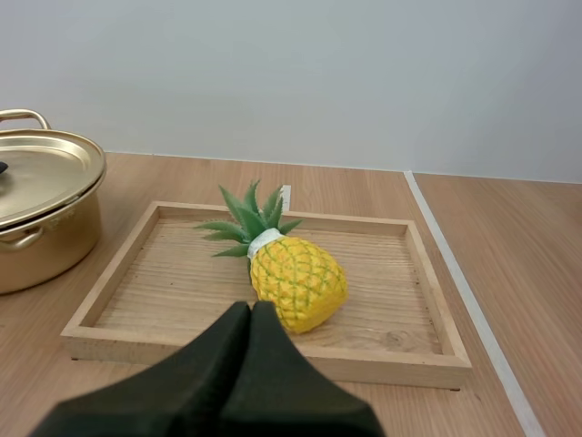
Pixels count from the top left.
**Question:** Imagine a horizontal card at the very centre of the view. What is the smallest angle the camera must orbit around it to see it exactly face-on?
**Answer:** ~55°

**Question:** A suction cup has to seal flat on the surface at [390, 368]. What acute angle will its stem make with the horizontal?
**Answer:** ~5°

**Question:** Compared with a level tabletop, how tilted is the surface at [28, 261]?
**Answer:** ~74°

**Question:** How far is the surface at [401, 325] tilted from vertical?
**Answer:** ~89°

